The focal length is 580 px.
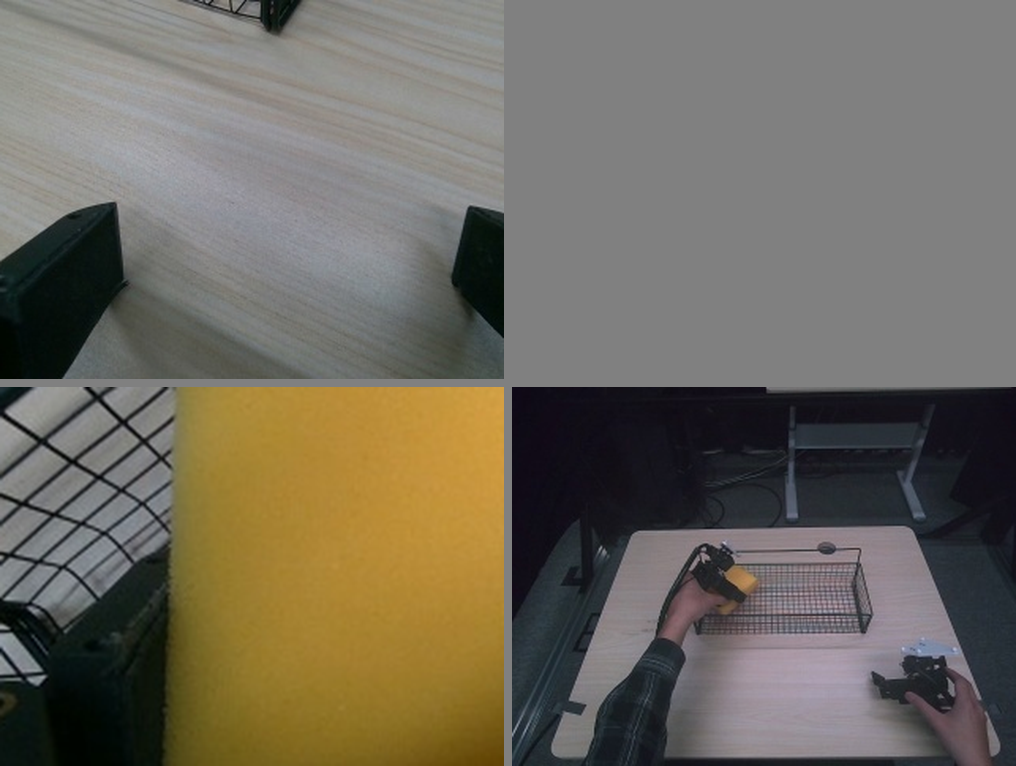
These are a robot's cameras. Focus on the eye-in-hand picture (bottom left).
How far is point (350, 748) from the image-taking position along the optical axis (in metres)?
0.072

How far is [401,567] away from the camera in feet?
0.234

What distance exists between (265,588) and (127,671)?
1.9 centimetres

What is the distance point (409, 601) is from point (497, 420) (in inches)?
1.02

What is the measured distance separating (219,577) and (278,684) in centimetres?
1.5

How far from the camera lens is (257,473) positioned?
0.074 m

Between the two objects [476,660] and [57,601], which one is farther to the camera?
[57,601]

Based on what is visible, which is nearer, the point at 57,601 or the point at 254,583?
the point at 254,583

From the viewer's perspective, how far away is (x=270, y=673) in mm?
75

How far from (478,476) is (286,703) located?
0.038m

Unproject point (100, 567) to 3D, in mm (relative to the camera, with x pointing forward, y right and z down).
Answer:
(170, -41, -3)

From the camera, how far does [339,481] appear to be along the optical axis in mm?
73

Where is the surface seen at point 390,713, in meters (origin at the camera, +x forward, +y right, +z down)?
(0.072, 0.017, 0.017)

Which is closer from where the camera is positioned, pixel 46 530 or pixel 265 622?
pixel 265 622

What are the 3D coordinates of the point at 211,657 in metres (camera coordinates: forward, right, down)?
(0.076, -0.005, 0.010)

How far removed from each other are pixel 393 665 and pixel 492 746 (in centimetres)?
1.6

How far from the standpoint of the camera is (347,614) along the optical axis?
73mm

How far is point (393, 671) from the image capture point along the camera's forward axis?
7.2 centimetres

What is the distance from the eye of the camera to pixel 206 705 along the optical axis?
0.076m

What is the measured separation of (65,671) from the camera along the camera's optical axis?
7.0cm
